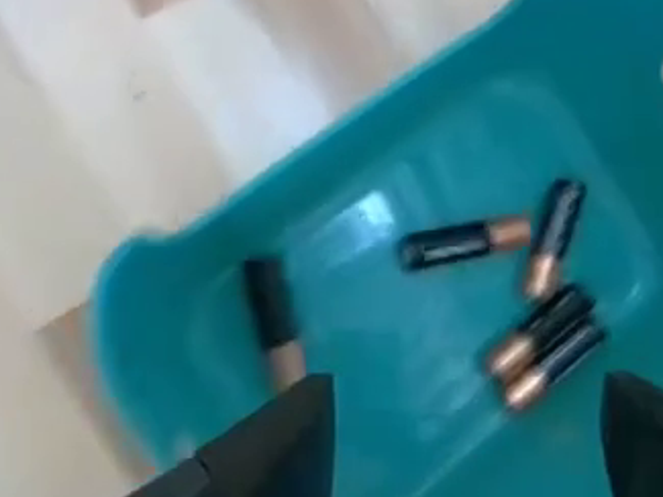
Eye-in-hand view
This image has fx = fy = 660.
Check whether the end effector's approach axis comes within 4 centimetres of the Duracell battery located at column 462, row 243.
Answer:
yep
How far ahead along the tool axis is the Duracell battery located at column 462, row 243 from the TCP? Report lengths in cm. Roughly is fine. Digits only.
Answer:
15
